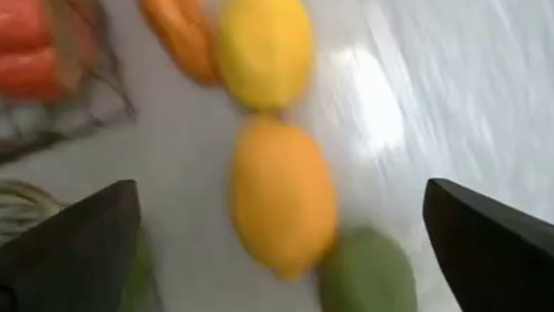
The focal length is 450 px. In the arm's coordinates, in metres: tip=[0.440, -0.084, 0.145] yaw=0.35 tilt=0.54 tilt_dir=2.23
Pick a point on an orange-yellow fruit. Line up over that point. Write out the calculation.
Orange-yellow fruit: at (282, 194)
Going straight down, the gripper lands at: (300, 195)
Offset right in the image: about -0.009 m
Offset up in the image: about 0.000 m
Image right, in the arm's axes = (cos(yaw), sin(yaw)) = (cos(0.35), sin(0.35)) = (0.939, 0.343)
Image up, in the arm's axes = (-sin(yaw), cos(yaw)) = (-0.343, 0.939)
Move = offset right * image right + offset up * image up = -0.009 * (0.939, 0.343) + 0.000 * (-0.343, 0.939) = (-0.008, -0.003) m
Goal = tip + move = (0.440, -0.084) + (-0.008, -0.003) = (0.432, -0.087) m
Length of the move = sqrt((-0.008)^2 + (-0.003)^2) = 0.009 m
Already lined up (within 0.02 m)? 0.009 < 0.02, so yes
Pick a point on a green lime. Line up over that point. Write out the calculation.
Green lime: at (369, 290)
Going straight down, the gripper lands at: (300, 195)
Offset right in the image: about 0.031 m
Offset up in the image: about -0.044 m
Image right, in the arm's axes = (cos(yaw), sin(yaw)) = (cos(0.35), sin(0.35)) = (0.939, 0.343)
Image up, in the arm's axes = (-sin(yaw), cos(yaw)) = (-0.343, 0.939)
Move = offset right * image right + offset up * image up = 0.031 * (0.939, 0.343) + (-0.044) * (-0.343, 0.939) = (0.044, -0.031) m
Goal = tip + move = (0.440, -0.084) + (0.044, -0.031) = (0.484, -0.115) m
Length of the move = sqrt(0.044^2 + (-0.031)^2) = 0.054 m
Already lined up (within 0.02 m)? 0.054 >= 0.02, so no
